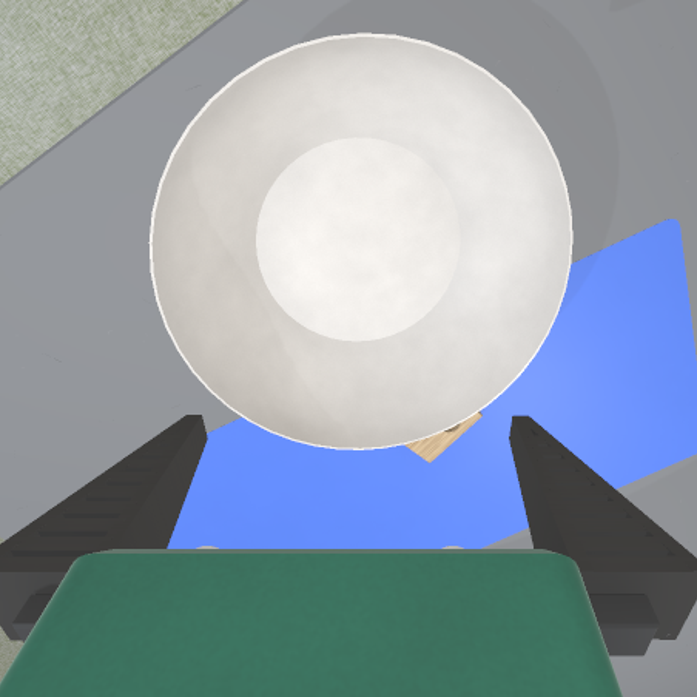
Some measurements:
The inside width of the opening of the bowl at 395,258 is 254 mm.
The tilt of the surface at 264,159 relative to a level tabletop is 45°.
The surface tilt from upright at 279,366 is 41°.
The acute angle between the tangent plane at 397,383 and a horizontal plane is 50°.
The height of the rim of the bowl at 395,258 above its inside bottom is 73 mm.
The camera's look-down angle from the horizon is 63°.
